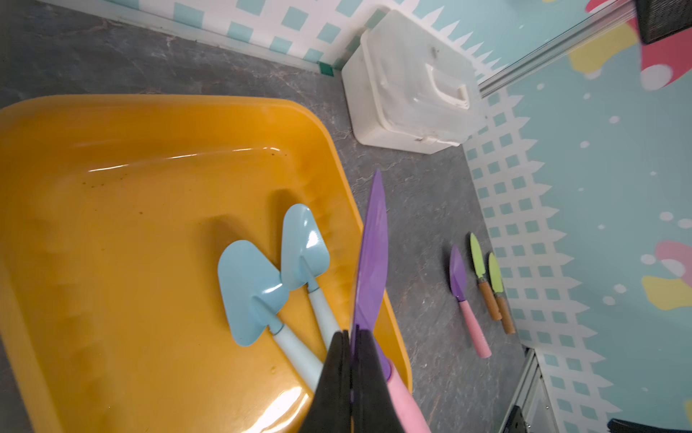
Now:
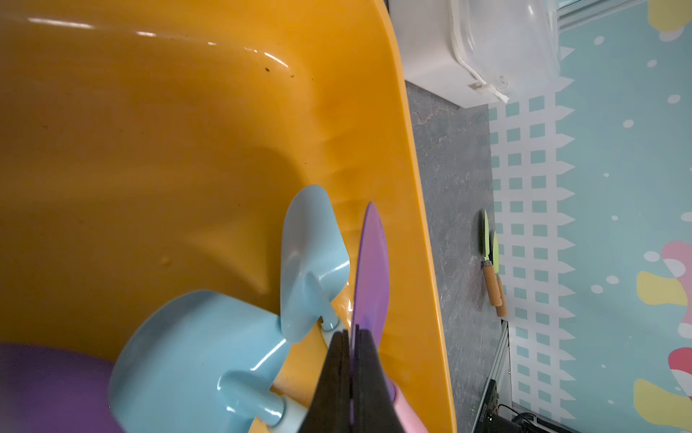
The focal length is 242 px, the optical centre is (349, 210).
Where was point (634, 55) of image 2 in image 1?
[571, 92]
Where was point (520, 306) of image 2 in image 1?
[541, 329]
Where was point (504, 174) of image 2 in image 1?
[494, 201]
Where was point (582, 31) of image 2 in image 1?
[526, 81]
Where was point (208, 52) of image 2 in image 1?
[240, 154]
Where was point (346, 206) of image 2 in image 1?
[321, 218]
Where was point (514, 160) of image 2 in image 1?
[500, 188]
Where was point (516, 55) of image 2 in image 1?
[429, 119]
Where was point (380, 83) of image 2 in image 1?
[321, 154]
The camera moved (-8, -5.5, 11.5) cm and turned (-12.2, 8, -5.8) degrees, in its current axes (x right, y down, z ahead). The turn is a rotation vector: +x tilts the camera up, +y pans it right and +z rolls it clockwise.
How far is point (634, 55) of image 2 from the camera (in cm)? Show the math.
Same point in image 1: (571, 92)
Lens distortion: small, but non-square pixels can throw off triangulation
Depth by eye ≈ 48.3 cm
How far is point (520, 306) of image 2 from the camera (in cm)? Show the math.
Same point in image 1: (541, 329)
Lens distortion: small, but non-square pixels can throw off triangulation
Depth by eye ≈ 71.2 cm
